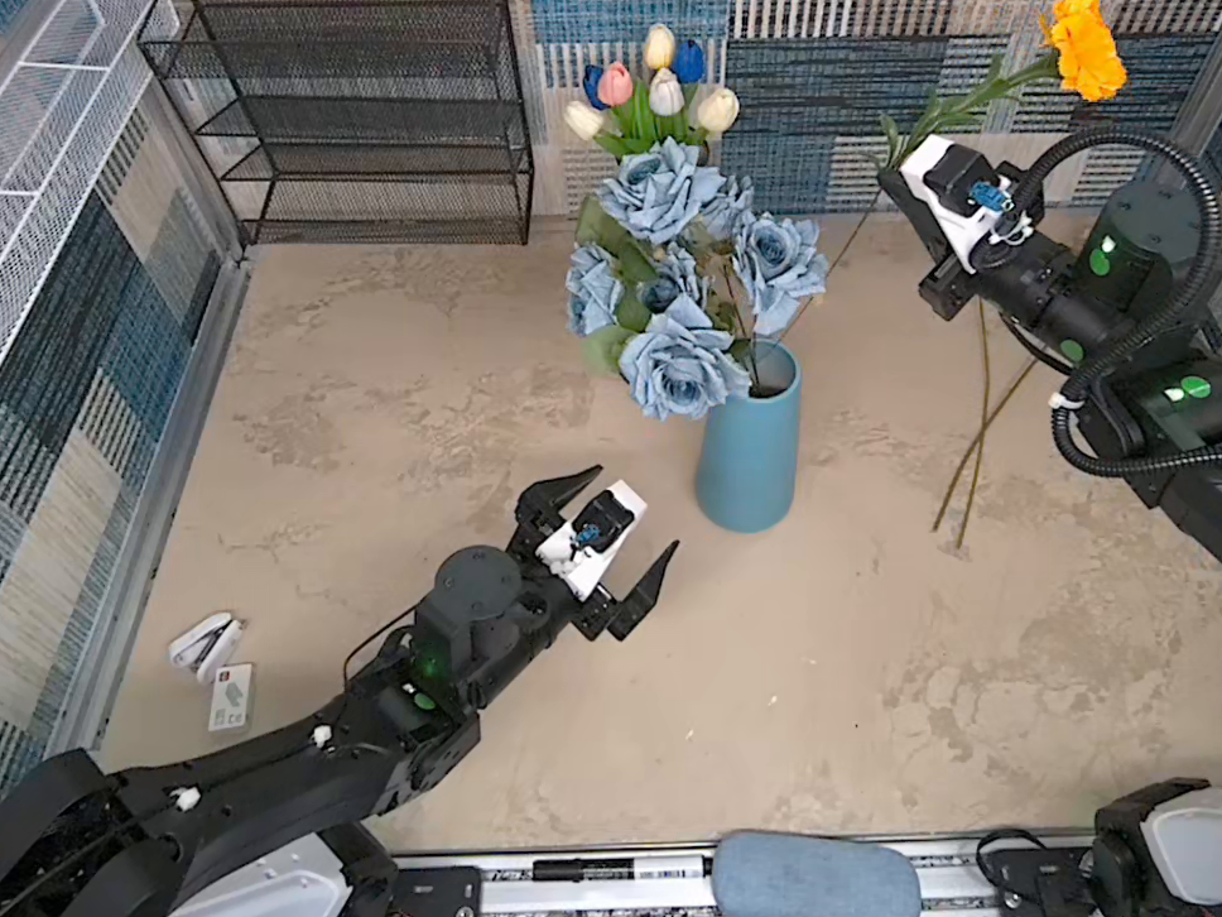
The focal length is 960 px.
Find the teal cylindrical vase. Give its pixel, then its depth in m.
(749, 443), 0.855 m
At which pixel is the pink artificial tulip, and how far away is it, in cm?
(615, 87), 93.2 cm
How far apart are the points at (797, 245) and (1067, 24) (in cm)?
23.5
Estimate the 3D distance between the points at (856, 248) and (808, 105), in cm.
46.1
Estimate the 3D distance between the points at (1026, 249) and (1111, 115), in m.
0.676
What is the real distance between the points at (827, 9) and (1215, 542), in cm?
72.0
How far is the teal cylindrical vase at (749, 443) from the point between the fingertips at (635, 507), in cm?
11.9
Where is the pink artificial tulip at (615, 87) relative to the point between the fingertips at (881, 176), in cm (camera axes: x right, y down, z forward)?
-20.5, -12.0, 23.4
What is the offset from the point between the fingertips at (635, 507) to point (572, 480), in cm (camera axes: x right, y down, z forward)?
-5.1, -2.8, -3.1
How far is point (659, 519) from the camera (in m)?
0.968
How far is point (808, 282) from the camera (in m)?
0.702
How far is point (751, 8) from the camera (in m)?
1.059
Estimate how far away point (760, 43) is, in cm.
109.0
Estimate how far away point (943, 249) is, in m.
0.644
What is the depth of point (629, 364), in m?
0.677
